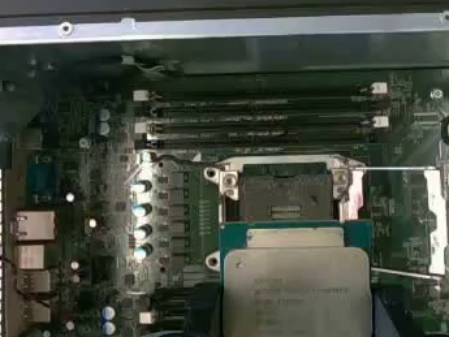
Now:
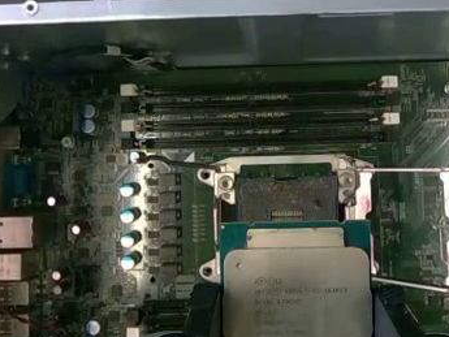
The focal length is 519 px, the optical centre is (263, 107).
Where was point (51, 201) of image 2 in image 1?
[70, 197]
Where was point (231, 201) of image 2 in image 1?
[234, 197]
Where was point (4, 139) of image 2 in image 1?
[27, 140]
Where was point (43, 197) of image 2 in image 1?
[62, 193]
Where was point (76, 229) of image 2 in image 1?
[92, 223]
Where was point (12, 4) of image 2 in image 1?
[50, 25]
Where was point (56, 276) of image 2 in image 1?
[74, 266]
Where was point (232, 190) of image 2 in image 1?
[235, 187]
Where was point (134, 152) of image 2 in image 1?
[146, 153]
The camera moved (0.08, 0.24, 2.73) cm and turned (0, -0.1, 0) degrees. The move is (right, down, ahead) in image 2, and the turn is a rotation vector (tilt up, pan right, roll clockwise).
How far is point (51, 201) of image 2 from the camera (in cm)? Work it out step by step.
Same point in image 1: (70, 197)
Lens distortion: small
Without the rotation = (70, 197) rotated by (0, 0.1, 0) degrees = (71, 197)
Disparity in x = 71 - 51 = 20 px
Pixels from centre = 71 - 263 = -192 px
Depth = (focal length * move right - pixels from centre * move ahead) / disparity = (519 * 0.08 - (-192) * 2.73) / 20 = (41.52 - (-524.16)) / 20 = 565.68 / 20 = 28.3 cm
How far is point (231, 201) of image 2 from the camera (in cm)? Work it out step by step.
Same point in image 1: (234, 197)
Lens distortion: small
Without the rotation = (234, 197) rotated by (0, 0.1, 0) degrees = (235, 197)
Disparity in x = 235 - 231 = 4 px, too small to triangulate
Depth ≈ 29.9 cm
